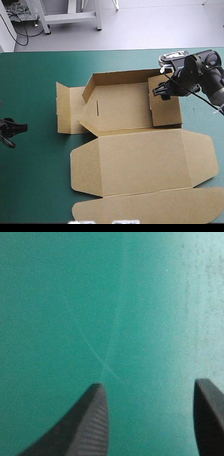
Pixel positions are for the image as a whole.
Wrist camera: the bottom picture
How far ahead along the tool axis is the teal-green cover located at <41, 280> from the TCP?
9.1 inches
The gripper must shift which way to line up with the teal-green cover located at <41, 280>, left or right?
left
